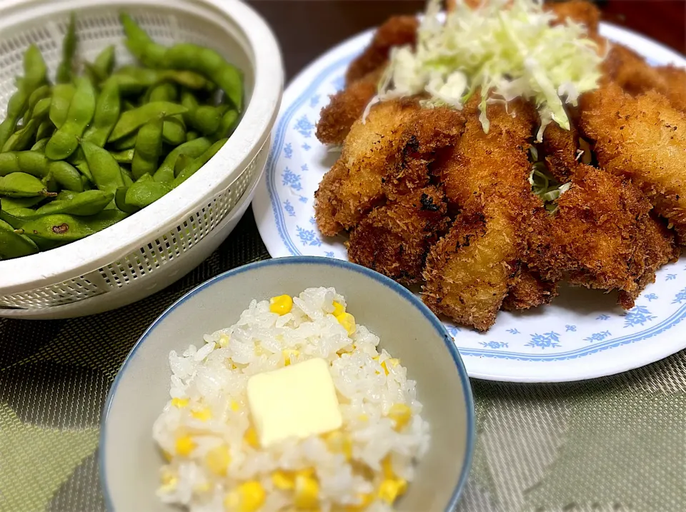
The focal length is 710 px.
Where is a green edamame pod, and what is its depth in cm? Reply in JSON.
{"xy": [69, 226], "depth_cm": 28.3}
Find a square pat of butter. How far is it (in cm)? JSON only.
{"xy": [294, 401], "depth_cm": 23.4}
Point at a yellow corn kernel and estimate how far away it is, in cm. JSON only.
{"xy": [245, 498], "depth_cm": 22.3}
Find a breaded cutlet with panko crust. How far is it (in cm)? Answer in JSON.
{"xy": [482, 215], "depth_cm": 28.5}
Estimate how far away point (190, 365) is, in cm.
25.8
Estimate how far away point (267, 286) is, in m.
0.275
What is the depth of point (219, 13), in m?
0.340
